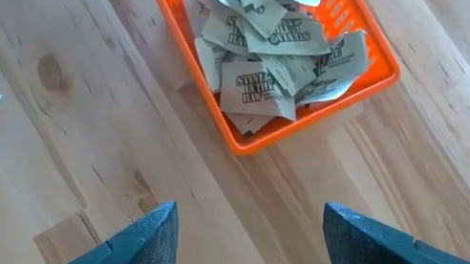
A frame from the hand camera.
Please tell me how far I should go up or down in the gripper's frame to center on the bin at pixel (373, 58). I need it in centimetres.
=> 4.8 centimetres up
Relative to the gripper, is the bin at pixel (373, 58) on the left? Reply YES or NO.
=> NO
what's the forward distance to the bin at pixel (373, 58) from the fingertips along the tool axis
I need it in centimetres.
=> About 10.5 centimetres
